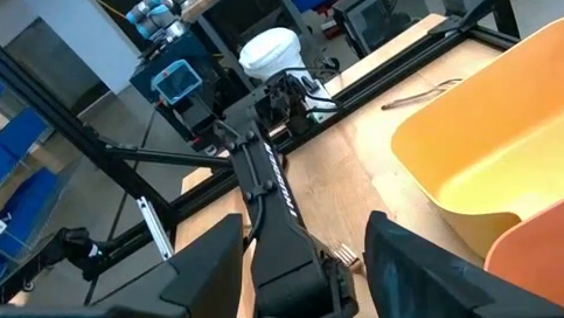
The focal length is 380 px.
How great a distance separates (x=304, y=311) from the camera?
0.297 meters

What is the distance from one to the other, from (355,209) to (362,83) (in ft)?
1.091

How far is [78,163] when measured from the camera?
4571 millimetres

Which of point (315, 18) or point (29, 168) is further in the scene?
point (29, 168)

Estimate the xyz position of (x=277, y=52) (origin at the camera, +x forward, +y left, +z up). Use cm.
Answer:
(223.3, 3.0, 63.2)

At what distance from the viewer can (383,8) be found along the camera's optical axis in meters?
2.381

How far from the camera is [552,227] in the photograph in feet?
0.988

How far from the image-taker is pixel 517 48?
45.9 centimetres

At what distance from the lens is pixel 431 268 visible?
0.236 ft

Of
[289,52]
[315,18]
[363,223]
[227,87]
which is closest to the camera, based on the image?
[363,223]

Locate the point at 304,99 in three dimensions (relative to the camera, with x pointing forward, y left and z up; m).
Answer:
(0.799, -0.046, 0.124)

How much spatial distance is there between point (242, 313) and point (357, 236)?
0.682ft

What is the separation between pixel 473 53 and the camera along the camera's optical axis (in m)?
0.701

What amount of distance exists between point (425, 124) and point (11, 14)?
5.762m

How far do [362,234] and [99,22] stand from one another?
5299 mm

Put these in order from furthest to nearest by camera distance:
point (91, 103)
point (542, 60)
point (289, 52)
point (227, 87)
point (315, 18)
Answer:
point (91, 103)
point (315, 18)
point (227, 87)
point (289, 52)
point (542, 60)

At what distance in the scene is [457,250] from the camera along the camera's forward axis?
44.5cm

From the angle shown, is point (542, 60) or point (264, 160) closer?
point (264, 160)

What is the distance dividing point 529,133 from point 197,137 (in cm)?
279.1

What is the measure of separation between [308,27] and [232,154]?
10.280 ft

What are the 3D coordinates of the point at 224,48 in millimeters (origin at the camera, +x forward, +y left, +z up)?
(2897, 445, 852)

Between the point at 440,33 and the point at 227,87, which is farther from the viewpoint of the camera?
the point at 227,87

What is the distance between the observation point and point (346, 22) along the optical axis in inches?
94.05
